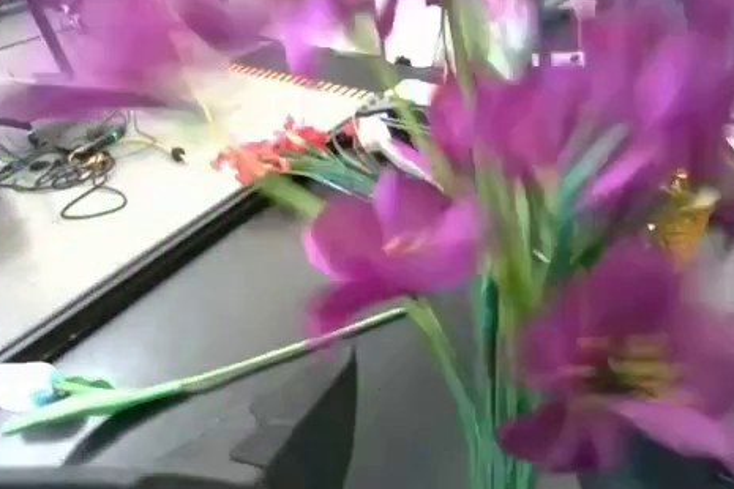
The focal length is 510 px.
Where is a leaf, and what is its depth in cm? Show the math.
Position in the image: (101, 403)
Opposite edges: (6, 421), (181, 386)
Span in pixels = sqrt((181 - 6)^2 + (421 - 386)^2) = 178 px
Physical span: about 12.5 cm
Distance = focal length * physical span / span in pixels = 510 * 12.5 / 178 = 35.8 cm
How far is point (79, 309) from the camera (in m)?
0.441
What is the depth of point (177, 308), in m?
0.457
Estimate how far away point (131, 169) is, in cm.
256.1
